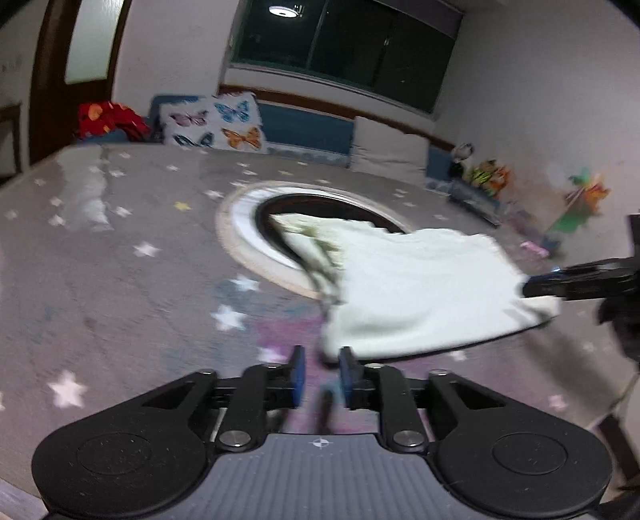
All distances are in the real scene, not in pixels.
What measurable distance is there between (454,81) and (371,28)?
38.36 inches

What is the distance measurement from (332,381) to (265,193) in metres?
0.340

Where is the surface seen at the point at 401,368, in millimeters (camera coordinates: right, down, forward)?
(61, 68, 219)

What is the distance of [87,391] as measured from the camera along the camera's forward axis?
0.427 feet

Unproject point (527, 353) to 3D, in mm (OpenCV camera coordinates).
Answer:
(234, 83, 276)

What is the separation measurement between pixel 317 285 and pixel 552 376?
288mm

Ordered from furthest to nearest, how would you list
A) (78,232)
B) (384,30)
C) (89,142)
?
(384,30) > (89,142) > (78,232)

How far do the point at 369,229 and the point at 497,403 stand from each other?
0.348 meters

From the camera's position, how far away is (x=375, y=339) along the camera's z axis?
219 mm

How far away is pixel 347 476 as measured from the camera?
4.9cm

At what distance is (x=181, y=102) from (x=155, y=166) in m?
1.392

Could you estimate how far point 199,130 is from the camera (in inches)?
54.50

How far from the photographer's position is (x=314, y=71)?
2.235 metres

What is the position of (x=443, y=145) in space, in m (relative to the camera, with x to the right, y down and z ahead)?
(1.103, -1.239, 2.369)

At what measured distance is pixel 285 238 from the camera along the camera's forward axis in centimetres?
33.1

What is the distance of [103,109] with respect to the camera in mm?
994

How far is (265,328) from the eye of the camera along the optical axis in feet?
0.720

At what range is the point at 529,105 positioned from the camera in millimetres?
1514

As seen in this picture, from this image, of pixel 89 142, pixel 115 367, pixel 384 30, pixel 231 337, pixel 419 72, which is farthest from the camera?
pixel 419 72

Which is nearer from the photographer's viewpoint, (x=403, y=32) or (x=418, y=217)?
(x=418, y=217)

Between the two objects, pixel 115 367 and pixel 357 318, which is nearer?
pixel 115 367

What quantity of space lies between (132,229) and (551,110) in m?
2.372

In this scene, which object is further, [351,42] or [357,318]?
[351,42]
